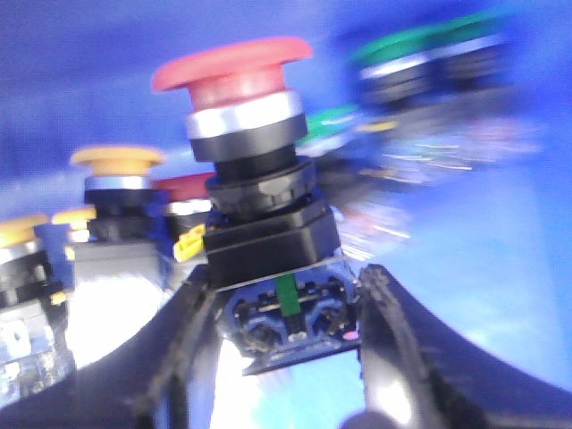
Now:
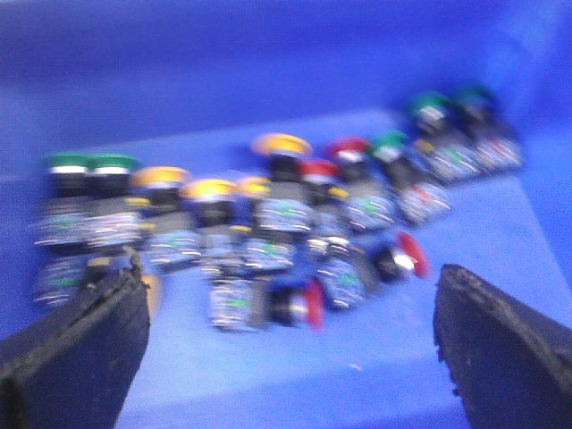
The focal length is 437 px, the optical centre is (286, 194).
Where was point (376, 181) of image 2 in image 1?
hidden
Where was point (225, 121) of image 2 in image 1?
[20, 86]
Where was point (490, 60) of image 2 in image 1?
out of view
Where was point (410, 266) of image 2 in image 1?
hidden
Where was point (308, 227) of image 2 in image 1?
hidden
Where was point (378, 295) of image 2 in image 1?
hidden
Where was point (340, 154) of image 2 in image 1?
hidden
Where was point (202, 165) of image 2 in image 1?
out of view
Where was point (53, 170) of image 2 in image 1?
out of view
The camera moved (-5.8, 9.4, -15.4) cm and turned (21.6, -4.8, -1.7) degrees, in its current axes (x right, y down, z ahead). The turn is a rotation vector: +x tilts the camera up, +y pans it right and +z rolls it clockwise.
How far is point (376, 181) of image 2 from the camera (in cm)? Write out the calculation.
Match in image 1: hidden, so can't triangulate
Depth by eye ≈ 35.7 cm
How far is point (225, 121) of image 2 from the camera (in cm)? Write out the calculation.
Match in image 1: (20, 86)
Lens distortion: small
Without the rotation = (20, 86) rotated by (-21.6, 4.8, 1.7) degrees = (74, 248)
Parallax in x = 74 - 225 = -151 px
Pixels from centre = 74 - 286 = -212 px
Depth = (focal length * move right - pixels from centre * move ahead) / parallax = (437 * (-5.8) - (-212) * (-15.4)) / (-151) = (-2534.6 - 3264.8) / (-151) = -5799.4 / (-151) = 38.4 cm
